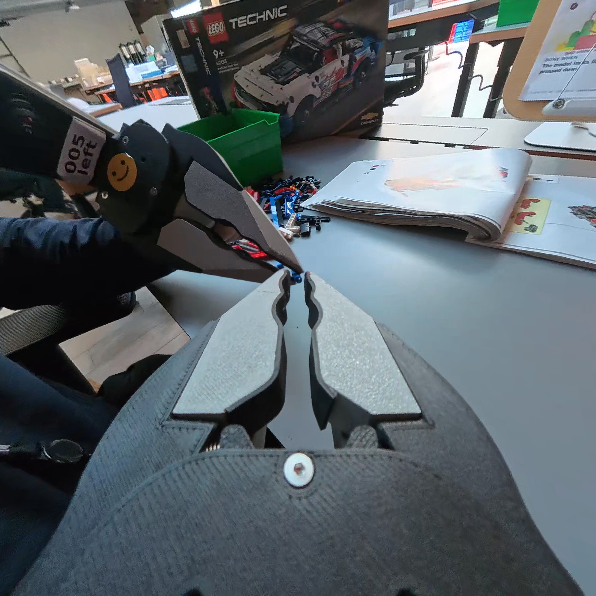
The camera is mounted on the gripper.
<question>Tell me the distance between the camera and the surface at (400,301).</question>
<answer>26.0 centimetres.</answer>
<question>Distance from the open instruction booklet at (435,190) to the green bin at (248,142)?</question>
<answer>34.1 centimetres.</answer>
<question>what is distance of the open instruction booklet at (435,190) to the camera</question>
<answer>35.2 centimetres.</answer>
<question>How far is the grey worktop at (419,306) away from the surface at (563,230)?</question>
<answer>19.6 centimetres.</answer>
